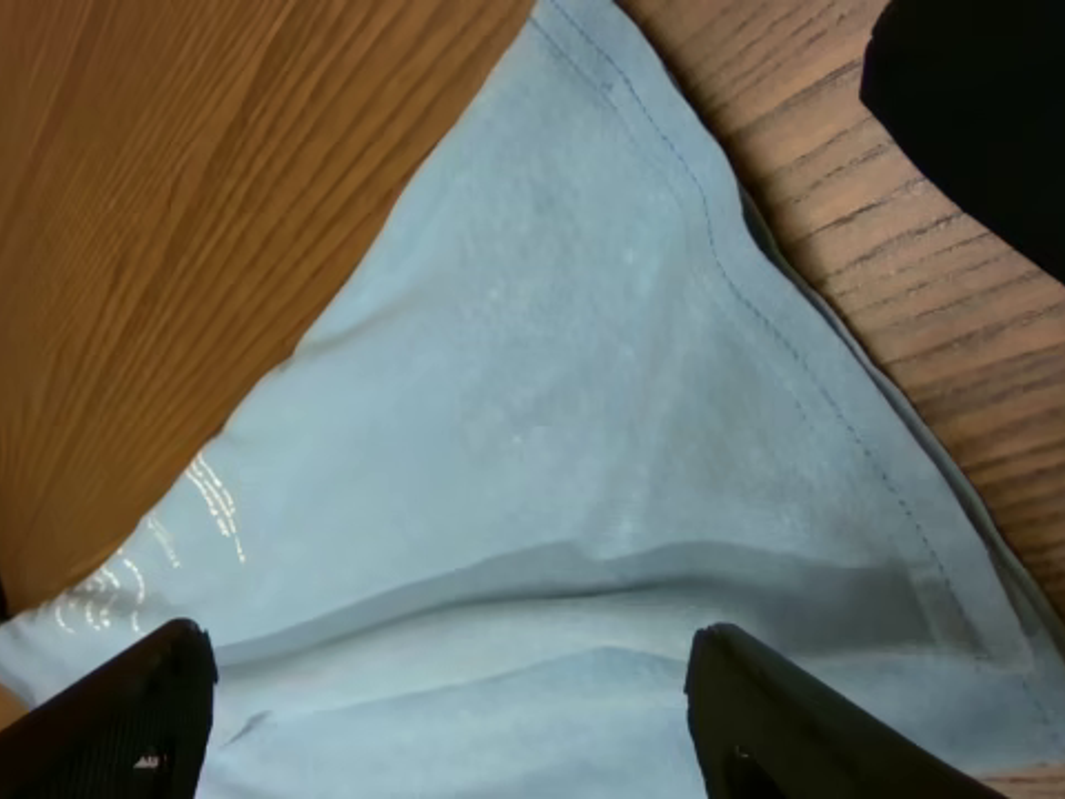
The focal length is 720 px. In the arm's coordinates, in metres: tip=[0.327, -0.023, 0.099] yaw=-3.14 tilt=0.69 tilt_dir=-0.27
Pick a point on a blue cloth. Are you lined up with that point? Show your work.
Blue cloth: pixel (575, 453)
Going straight down, the gripper lands at: (726, 451)
Error right in the image ≈ -0.042 m
Error up in the image ≈ -0.010 m
Image right, in the arm's axes = (cos(yaw), sin(yaw)) = (cos(-3.14), sin(-3.14)) = (-1.000, -0.002)
Image up, in the arm's axes = (-sin(yaw), cos(yaw)) = (0.002, -1.000)
Move = error right × image right + error up × image up = -0.042 × (-1.000, -0.002) + (-0.010) × (0.002, -1.000) = (0.042, 0.010) m
New position = tip + move = (0.327, -0.023) + (0.042, 0.010) = (0.369, -0.013) m
Length of the move = √(0.042² + 0.010²) = 0.043 m
Lined up (within 0.02 m)? 0.043 ≥ 0.02, so no
